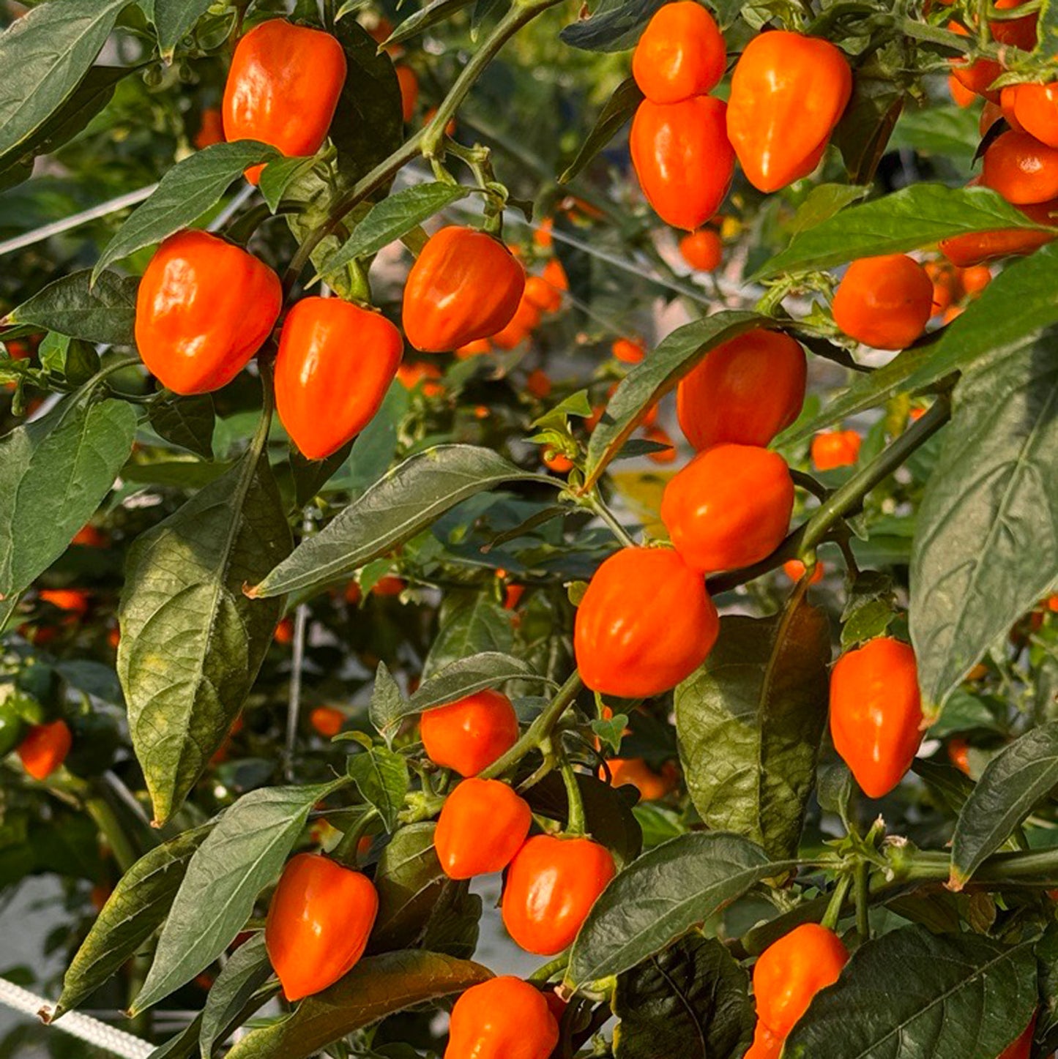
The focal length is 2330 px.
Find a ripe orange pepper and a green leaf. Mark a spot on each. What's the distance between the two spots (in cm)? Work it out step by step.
Ripe orange pepper: at (203, 312), depth ≈ 57.1 cm
Green leaf: at (197, 625), depth ≈ 62.0 cm
Gap across the image ≈ 7.9 cm
Depth gap = 62.0 − 57.1 = 4.9 cm
Distance = √(gap across the image² + depth gap²) = √(7.9² + 4.9²) = 9.3 cm
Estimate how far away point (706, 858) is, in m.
0.578
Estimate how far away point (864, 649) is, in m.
0.568
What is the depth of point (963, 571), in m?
0.481
